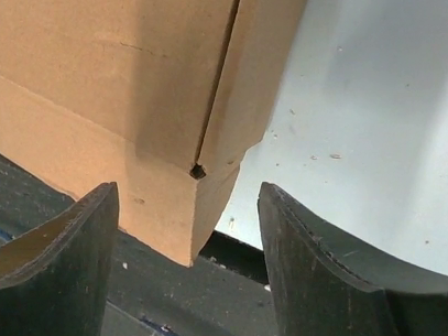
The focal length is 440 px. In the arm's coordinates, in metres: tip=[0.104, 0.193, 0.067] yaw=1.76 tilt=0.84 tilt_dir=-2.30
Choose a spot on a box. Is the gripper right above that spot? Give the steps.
Box: at (76, 20)
Spot straight below the gripper: (200, 181)
Offset right in the picture ≈ -0.049 m
Offset up in the picture ≈ 0.056 m
Picture right, in the arm's axes = (cos(yaw), sin(yaw)) = (cos(1.76), sin(1.76)) = (-0.188, 0.982)
Picture up, in the arm's axes = (-sin(yaw), cos(yaw)) = (-0.982, -0.188)
Move = offset right · picture right + offset up · picture up = -0.049 · (-0.188, 0.982) + 0.056 · (-0.982, -0.188) = (-0.046, -0.059) m
Goal = tip + move = (0.104, 0.193) + (-0.046, -0.059) = (0.058, 0.134) m
Length of the move = √((-0.046)² + (-0.059)²) = 0.075 m
Lined up (within 0.02 m)? 0.075 ≥ 0.02, so no
